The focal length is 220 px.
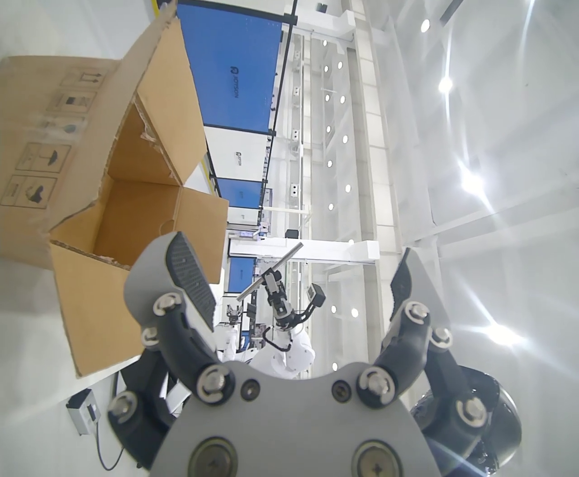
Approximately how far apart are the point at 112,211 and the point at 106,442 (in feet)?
6.112

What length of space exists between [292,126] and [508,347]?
772.7 centimetres

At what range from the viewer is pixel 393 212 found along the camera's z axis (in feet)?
16.913

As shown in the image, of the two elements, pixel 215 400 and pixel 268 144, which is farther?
pixel 268 144

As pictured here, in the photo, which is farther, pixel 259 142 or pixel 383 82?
pixel 383 82

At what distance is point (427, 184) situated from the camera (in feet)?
14.607

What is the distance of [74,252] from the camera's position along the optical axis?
208 mm

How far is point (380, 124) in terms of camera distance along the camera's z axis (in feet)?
18.052

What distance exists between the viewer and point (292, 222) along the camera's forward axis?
23.854 feet

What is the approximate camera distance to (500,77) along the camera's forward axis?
10.107ft

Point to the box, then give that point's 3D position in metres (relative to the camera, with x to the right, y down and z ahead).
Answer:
[135,198], at (-0.373, -0.091, 0.486)

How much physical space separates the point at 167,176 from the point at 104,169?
15.05 inches

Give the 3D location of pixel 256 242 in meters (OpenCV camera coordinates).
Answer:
(-1.200, 0.127, 6.668)

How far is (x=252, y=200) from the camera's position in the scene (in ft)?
16.237

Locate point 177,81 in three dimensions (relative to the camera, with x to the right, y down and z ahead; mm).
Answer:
(-197, -261, 344)

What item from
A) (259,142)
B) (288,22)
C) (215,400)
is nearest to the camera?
(215,400)

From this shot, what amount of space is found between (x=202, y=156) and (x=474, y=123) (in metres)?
4.816

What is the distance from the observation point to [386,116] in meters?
5.526
